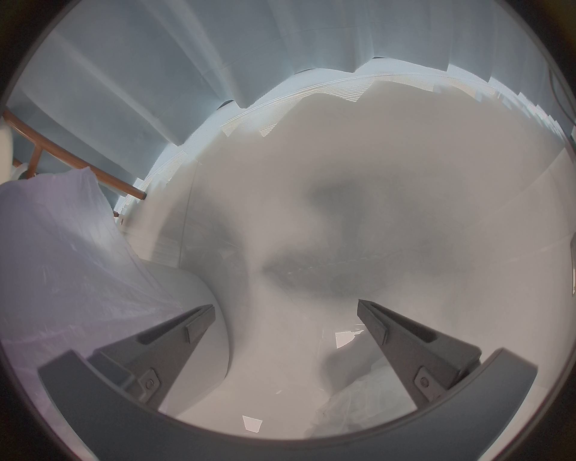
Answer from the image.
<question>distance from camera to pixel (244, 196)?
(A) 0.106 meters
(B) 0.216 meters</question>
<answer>(B)</answer>
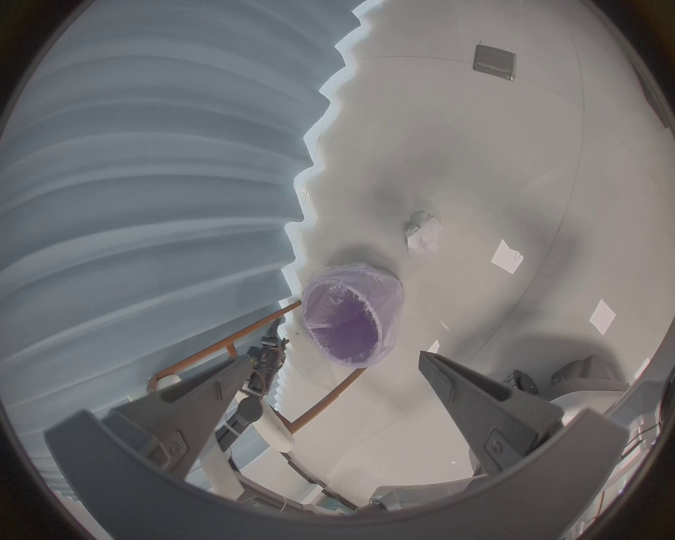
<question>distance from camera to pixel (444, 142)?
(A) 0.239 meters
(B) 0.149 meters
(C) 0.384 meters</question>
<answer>(C)</answer>
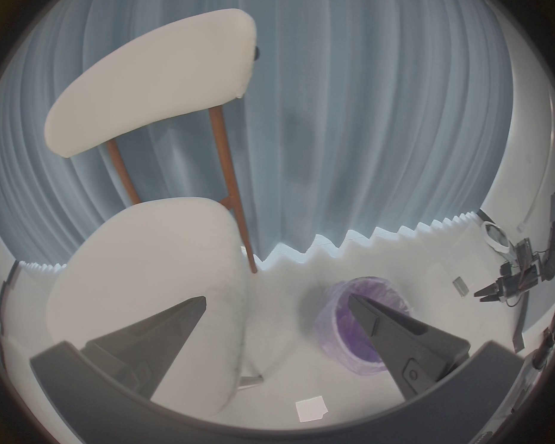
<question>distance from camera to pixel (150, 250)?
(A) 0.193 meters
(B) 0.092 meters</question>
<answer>(A)</answer>
